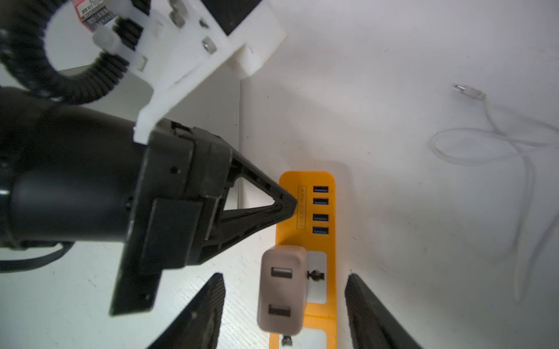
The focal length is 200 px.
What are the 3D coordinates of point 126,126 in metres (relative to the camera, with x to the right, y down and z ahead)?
(-0.067, -0.020, 0.086)

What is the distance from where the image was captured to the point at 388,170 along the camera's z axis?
20.0 centimetres

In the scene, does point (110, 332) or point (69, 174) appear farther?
point (110, 332)

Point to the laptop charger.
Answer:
(282, 287)

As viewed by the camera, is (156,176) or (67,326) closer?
(156,176)

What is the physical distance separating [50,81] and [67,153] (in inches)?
0.93

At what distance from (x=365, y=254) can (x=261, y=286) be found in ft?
0.350

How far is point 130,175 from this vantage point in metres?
0.084

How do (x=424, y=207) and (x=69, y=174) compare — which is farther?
(x=424, y=207)

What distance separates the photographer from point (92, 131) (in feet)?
0.256

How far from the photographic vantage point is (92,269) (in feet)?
0.722

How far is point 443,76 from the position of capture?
217 mm

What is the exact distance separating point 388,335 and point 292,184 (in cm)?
12.2

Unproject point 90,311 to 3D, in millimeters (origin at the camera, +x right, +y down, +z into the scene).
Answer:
(-202, 138, 209)

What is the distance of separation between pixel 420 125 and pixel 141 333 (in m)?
0.348

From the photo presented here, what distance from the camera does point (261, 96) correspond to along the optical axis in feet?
0.798

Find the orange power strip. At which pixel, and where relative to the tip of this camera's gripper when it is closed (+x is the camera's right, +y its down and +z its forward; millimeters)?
(287, 235), offset (7, -2, 69)

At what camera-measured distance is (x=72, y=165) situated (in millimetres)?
74

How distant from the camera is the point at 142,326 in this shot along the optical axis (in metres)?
0.197
